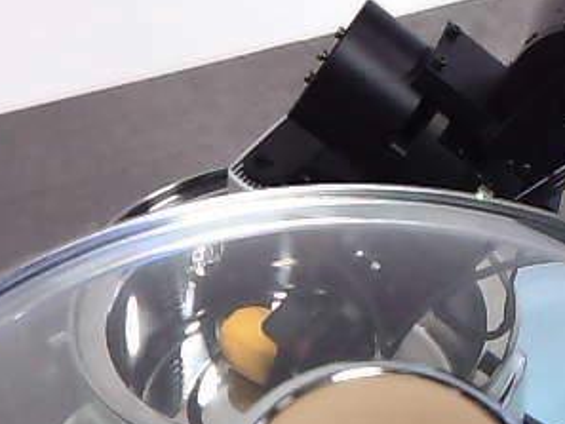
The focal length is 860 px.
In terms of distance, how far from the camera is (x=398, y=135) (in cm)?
39.9

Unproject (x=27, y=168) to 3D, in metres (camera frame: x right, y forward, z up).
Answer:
(-0.222, 0.800, 0.037)

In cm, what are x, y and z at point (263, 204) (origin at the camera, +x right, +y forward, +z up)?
(-0.4, 20.7, 0.2)

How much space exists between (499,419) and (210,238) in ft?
0.368

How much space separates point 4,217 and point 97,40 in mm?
228

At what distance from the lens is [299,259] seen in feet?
0.682

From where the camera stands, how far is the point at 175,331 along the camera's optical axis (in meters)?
0.205

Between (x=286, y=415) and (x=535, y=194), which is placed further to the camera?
(x=535, y=194)

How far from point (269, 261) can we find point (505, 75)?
22.2 cm

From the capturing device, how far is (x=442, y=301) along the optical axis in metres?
0.212

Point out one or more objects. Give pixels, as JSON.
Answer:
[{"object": "glass lid", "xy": [6, 392]}]

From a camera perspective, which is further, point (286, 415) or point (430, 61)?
point (430, 61)

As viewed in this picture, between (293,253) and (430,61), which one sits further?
(430,61)

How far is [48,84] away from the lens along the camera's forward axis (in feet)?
2.909

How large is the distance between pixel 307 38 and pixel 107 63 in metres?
0.224

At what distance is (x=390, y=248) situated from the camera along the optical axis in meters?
0.209

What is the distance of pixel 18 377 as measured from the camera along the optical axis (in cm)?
18.9

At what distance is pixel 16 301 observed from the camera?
19.3cm
